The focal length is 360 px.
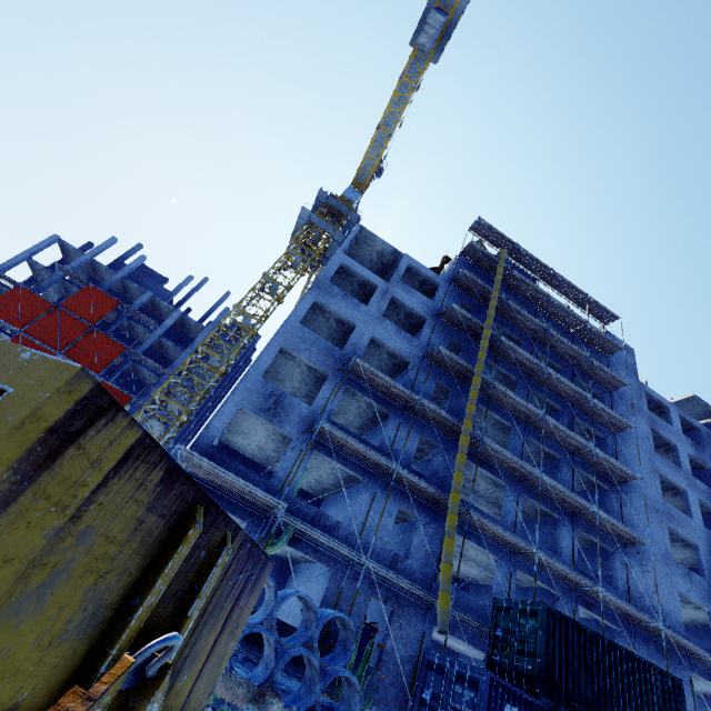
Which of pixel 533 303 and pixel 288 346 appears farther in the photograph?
pixel 533 303

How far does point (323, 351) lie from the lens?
63.9ft

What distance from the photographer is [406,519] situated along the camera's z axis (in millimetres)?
20250

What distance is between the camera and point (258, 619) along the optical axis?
9.21 m

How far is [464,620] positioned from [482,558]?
6.88 metres

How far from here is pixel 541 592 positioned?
19.8 meters

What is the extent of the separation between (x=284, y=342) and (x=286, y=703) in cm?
1375

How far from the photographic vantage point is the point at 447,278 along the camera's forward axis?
27703mm

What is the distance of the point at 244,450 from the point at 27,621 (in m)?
22.8

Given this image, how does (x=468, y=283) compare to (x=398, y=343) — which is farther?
(x=468, y=283)

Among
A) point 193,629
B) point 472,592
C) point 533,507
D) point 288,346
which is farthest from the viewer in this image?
point 472,592

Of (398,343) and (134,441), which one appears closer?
(134,441)

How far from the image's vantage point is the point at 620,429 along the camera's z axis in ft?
84.6

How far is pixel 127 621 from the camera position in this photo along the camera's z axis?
3.61 feet

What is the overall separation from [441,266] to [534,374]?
11.4 metres

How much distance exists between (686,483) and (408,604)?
26.2 metres

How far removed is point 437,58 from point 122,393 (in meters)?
45.8

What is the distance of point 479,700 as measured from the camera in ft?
31.3

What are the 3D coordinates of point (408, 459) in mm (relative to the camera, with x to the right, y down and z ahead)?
(2734, 5383, 18422)

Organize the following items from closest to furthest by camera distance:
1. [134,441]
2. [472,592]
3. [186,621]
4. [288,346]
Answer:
[134,441]
[186,621]
[288,346]
[472,592]

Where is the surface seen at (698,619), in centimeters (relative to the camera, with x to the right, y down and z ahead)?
(2380, 1832, 2469)

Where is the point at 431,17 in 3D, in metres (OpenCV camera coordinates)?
(6.86, -30.48, 32.03)

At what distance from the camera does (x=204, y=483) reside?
45.7 feet
